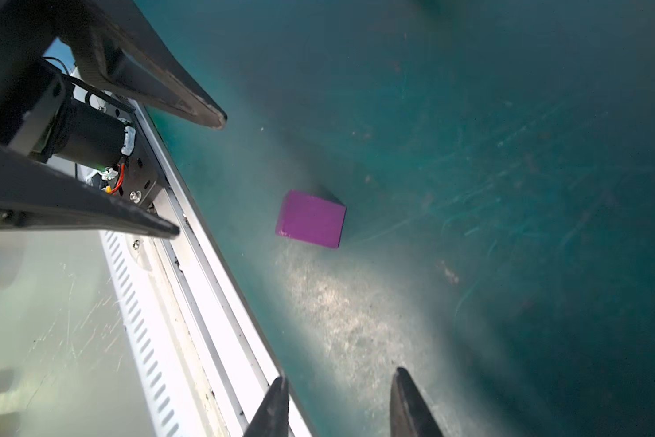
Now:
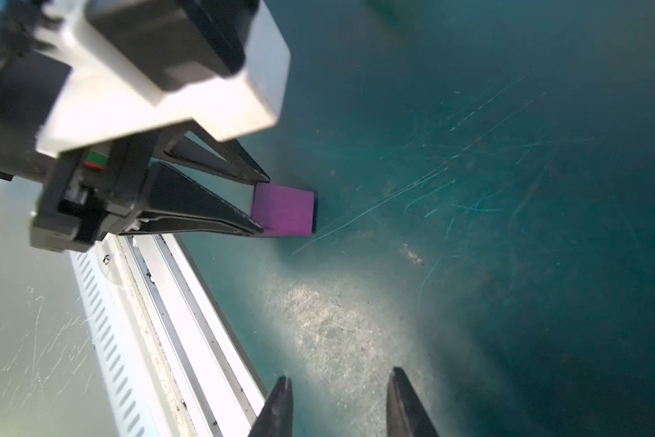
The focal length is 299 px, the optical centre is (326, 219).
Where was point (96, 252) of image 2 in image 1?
[125, 236]
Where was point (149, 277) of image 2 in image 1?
[178, 265]
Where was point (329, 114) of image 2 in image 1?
[367, 116]
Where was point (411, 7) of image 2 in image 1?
[461, 4]
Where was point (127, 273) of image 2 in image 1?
[156, 260]
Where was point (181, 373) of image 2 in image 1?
[209, 363]
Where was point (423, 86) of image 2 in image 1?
[471, 94]
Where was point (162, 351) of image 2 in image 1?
[191, 339]
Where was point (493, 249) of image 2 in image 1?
[537, 277]
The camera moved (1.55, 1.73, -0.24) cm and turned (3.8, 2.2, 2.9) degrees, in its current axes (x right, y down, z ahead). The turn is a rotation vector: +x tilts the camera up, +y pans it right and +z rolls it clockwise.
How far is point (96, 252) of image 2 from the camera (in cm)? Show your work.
Match in image 1: (125, 236)
Lens distortion: small
Without the rotation = (125, 236) rotated by (-3.8, -2.2, -2.9) degrees = (108, 268)
Parallax in y = 268 − 252 = 16 px
Pixels from centre = 268 − 219 = 49 px
Depth = (focal length × move down − pixels from centre × move ahead) ÷ parallax = (299 × 1.73 − 49 × (-0.24)) ÷ 16 = (517.27 − (-11.76)) ÷ 16 = 529.03 ÷ 16 = 33.1 cm
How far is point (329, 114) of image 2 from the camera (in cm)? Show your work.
Match in image 1: (367, 116)
Lens distortion: small, but non-square pixels can throw off triangulation
Depth ≈ 22.8 cm
